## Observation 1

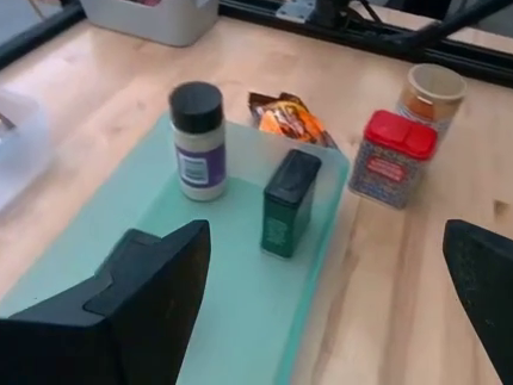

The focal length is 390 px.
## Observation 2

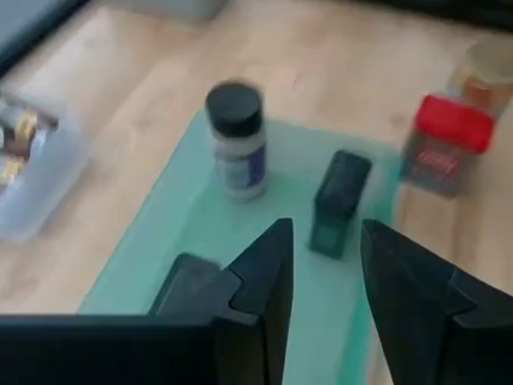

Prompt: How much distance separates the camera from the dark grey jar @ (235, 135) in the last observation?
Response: 30 centimetres

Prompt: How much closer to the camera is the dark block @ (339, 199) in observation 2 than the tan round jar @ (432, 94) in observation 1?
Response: 7 centimetres

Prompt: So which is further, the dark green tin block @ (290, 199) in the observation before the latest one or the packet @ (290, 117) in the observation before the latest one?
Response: The packet

